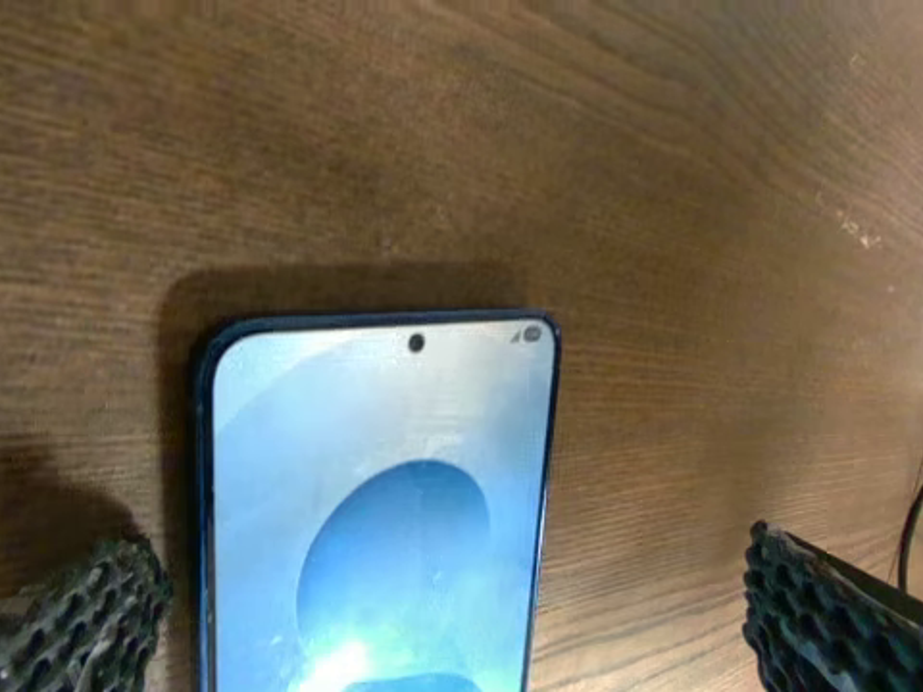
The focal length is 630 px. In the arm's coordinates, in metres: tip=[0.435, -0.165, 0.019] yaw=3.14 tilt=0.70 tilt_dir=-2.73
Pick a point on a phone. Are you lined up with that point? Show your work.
Phone: pixel (374, 414)
Going straight down, the gripper lands at: (376, 512)
Gap right in the picture ≈ -0.001 m
Gap up in the picture ≈ 0.019 m
Picture right, in the arm's axes = (cos(yaw), sin(yaw)) = (cos(3.14), sin(3.14)) = (-1.000, 0.002)
Picture up, in the arm's axes = (-sin(yaw), cos(yaw)) = (-0.002, -1.000)
Move = gap right × picture right + gap up × picture up = -0.001 × (-1.000, 0.002) + 0.019 × (-0.002, -1.000) = (0.001, -0.019) m
Goal = tip + move = (0.435, -0.165) + (0.001, -0.019) = (0.436, -0.184) m
Distance to move = √(0.001² + (-0.019)²) = 0.019 m
Lined up (within 0.02 m)? 0.019 < 0.02, so yes
